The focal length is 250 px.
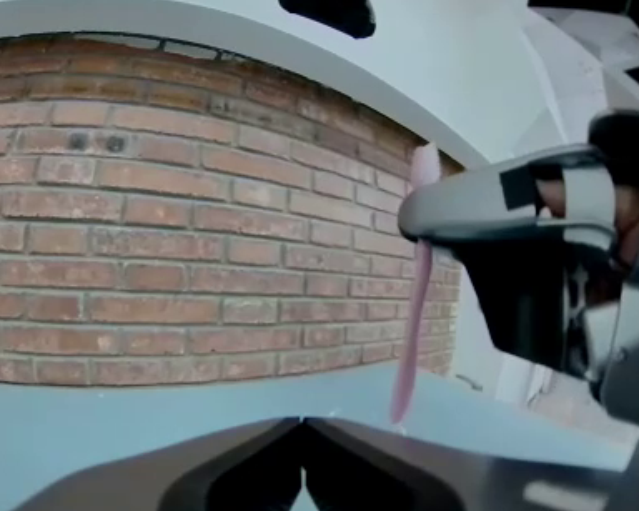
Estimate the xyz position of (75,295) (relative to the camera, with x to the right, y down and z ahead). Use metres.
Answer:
(-0.403, 0.052, 0.303)

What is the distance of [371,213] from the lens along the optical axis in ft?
2.10

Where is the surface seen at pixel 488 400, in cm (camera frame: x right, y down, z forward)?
(38.9, 30.8, 45.5)

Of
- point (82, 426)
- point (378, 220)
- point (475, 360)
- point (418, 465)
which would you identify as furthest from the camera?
point (475, 360)

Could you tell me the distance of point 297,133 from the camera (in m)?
0.54

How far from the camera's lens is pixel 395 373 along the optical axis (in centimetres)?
58.4

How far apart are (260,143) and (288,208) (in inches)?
5.72

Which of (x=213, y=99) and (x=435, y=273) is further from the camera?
(x=435, y=273)

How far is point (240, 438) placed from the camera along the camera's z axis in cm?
7.2

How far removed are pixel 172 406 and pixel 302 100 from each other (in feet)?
2.22

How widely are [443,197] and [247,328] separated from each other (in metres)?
0.43

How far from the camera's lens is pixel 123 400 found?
0.992 ft

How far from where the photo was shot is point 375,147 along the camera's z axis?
2.152ft

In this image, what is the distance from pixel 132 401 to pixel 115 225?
304 mm

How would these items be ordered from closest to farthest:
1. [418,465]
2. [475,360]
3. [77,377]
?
[418,465], [77,377], [475,360]

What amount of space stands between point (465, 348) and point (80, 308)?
1.08 meters

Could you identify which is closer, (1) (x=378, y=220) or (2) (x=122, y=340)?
(2) (x=122, y=340)

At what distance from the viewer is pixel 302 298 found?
0.53m

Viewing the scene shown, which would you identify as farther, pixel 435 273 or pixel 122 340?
pixel 435 273

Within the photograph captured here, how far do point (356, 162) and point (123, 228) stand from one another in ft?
1.73

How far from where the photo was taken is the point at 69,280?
29.9 centimetres

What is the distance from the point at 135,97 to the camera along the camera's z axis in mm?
364

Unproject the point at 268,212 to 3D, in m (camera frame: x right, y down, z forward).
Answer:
(-0.100, -0.088, 0.494)
